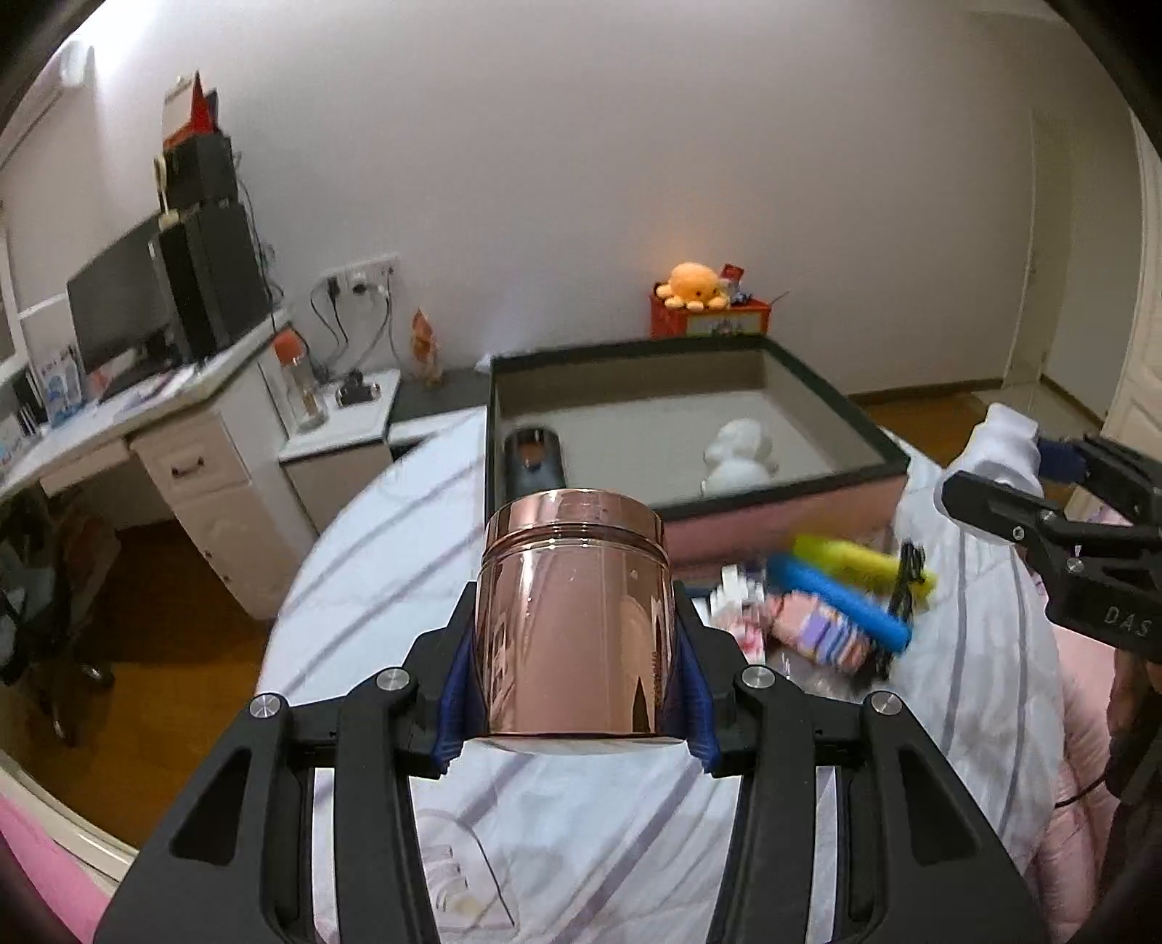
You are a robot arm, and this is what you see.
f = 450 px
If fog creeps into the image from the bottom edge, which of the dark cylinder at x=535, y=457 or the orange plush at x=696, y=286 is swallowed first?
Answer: the dark cylinder
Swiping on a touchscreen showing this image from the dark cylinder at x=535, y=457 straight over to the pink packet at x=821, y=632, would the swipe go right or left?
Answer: right
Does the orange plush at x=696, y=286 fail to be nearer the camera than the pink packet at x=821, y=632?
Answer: yes
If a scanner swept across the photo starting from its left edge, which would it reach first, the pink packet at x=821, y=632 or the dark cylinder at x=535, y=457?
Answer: the dark cylinder
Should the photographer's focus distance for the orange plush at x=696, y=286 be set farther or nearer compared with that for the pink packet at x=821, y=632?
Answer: farther
